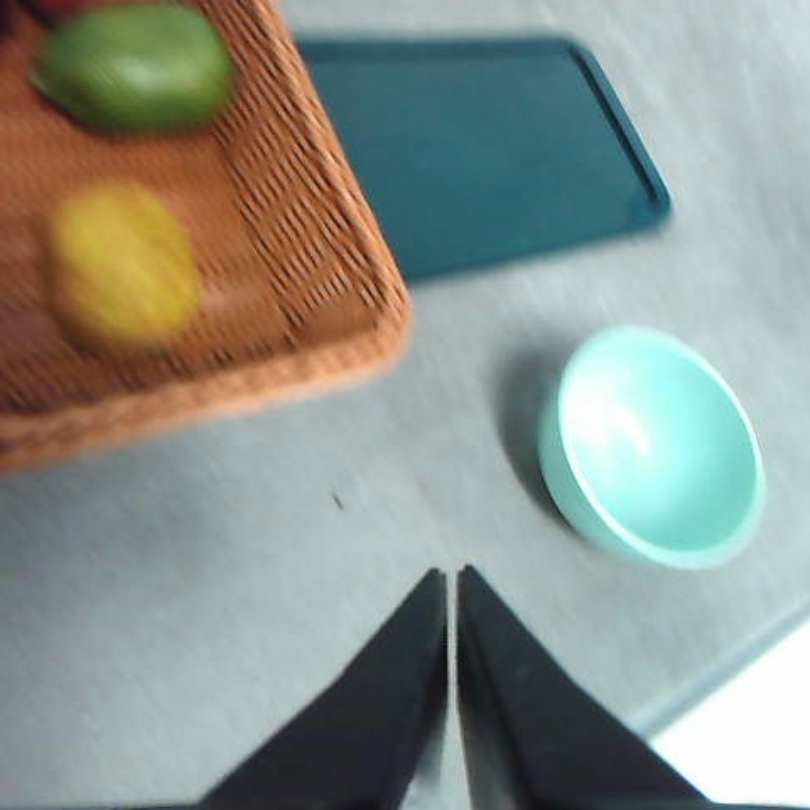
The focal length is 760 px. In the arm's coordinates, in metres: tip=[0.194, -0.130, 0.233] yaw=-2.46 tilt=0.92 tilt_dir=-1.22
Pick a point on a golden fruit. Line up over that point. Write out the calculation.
Golden fruit: at (122, 264)
Spot straight below the gripper: (242, 728)
Error right in the image ≈ -0.074 m
Error up in the image ≈ 0.152 m
Image right, in the arm's axes = (cos(yaw), sin(yaw)) = (cos(-2.46), sin(-2.46)) = (-0.777, -0.630)
Image up, in the arm's axes = (-sin(yaw), cos(yaw)) = (0.630, -0.777)
Move = error right × image right + error up × image up = -0.074 × (-0.777, -0.630) + 0.152 × (0.630, -0.777) = (0.153, -0.071) m
Goal = tip + move = (0.194, -0.130) + (0.153, -0.071) = (0.347, -0.201) m
Length of the move = √(0.153² + (-0.071)²) = 0.169 m
Lined up to begin with (within 0.02 m)? 0.169 ≥ 0.02, so no
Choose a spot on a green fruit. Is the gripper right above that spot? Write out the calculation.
Green fruit: at (134, 70)
Spot straight below the gripper: (242, 728)
Error right in the image ≈ -0.086 m
Error up in the image ≈ 0.246 m
Image right, in the arm's axes = (cos(yaw), sin(yaw)) = (cos(-2.46), sin(-2.46)) = (-0.777, -0.630)
Image up, in the arm's axes = (-sin(yaw), cos(yaw)) = (0.630, -0.777)
Move = error right × image right + error up × image up = -0.086 × (-0.777, -0.630) + 0.246 × (0.630, -0.777) = (0.222, -0.137) m
Goal = tip + move = (0.194, -0.130) + (0.222, -0.137) = (0.416, -0.267) m
Length of the move = √(0.222² + (-0.137)²) = 0.261 m
Lined up (within 0.02 m)? 0.261 ≥ 0.02, so no
